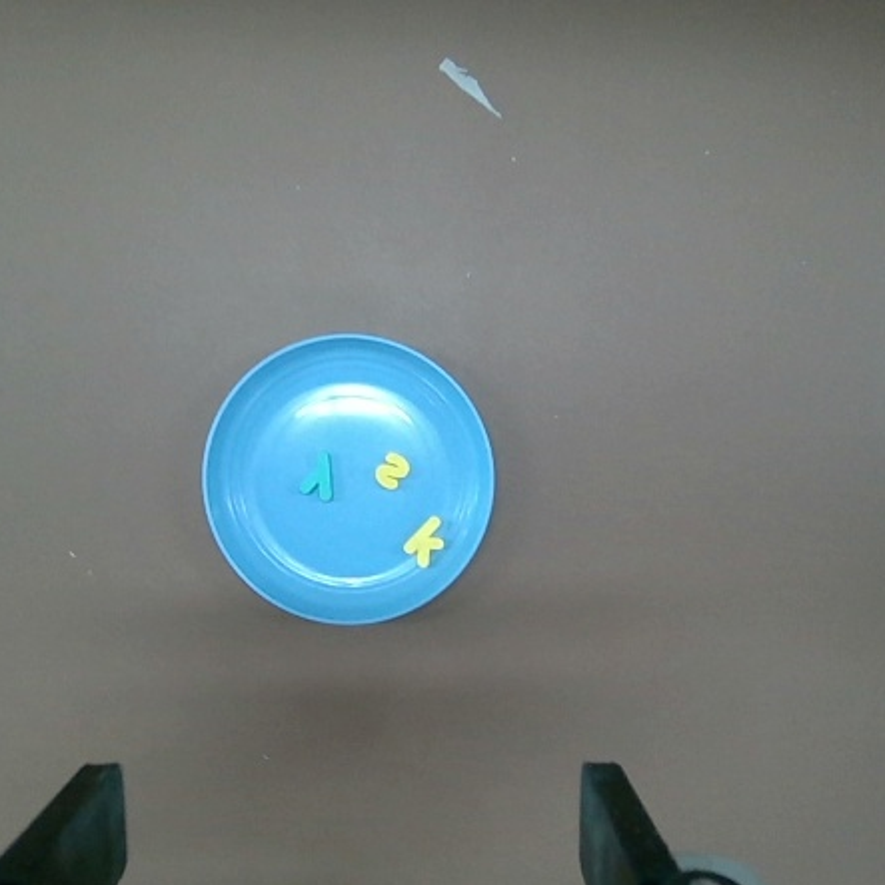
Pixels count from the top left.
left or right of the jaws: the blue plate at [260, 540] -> Left.
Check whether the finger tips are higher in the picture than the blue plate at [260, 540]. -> No.
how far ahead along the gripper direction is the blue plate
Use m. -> 0.379 metres.
